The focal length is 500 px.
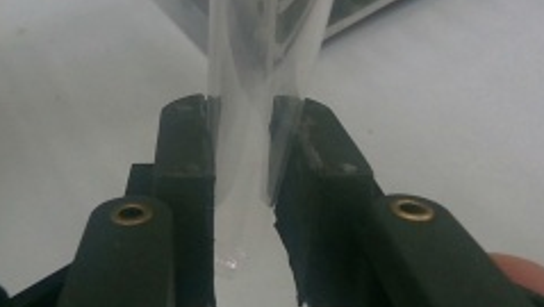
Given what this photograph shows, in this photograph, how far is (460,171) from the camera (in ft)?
0.73

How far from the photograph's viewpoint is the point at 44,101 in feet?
0.82

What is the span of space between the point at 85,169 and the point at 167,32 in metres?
0.10

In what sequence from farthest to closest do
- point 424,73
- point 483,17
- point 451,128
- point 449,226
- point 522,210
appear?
1. point 483,17
2. point 424,73
3. point 451,128
4. point 522,210
5. point 449,226

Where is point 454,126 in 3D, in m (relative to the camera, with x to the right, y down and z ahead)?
(0.082, -0.013, 0.238)

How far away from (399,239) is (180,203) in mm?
33

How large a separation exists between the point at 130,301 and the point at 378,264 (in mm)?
35

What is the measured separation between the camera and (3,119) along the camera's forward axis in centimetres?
24.3

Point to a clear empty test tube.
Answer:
(260, 42)

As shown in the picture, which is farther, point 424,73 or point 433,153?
point 424,73

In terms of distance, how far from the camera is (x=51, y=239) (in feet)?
0.66

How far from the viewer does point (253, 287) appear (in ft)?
0.63

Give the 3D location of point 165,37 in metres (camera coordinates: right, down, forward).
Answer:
(-0.062, -0.067, 0.278)

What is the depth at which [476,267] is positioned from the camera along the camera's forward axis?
0.07 meters

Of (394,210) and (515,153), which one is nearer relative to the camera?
(394,210)

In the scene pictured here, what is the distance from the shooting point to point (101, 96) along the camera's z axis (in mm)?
251

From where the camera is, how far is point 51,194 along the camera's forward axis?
216mm

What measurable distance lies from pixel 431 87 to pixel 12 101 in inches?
8.53
